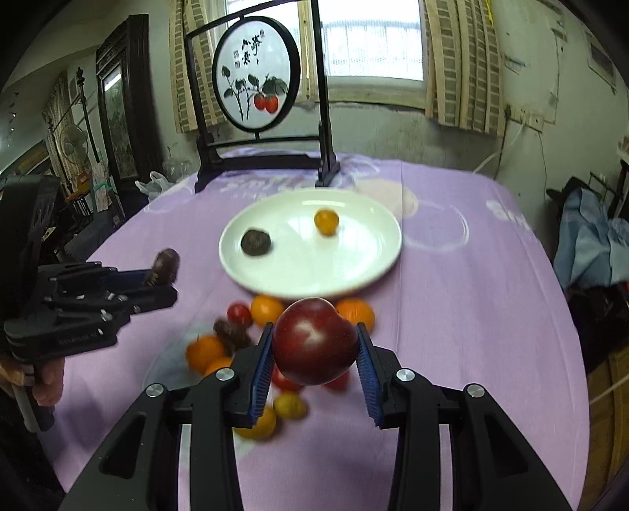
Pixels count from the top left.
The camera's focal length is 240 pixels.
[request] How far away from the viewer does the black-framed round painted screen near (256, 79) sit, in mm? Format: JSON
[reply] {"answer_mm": 392}
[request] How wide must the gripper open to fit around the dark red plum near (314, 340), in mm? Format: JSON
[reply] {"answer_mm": 38}
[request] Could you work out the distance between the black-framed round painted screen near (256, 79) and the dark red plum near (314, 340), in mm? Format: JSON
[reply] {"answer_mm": 542}
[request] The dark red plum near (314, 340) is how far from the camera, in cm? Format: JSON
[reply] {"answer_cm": 9.3}
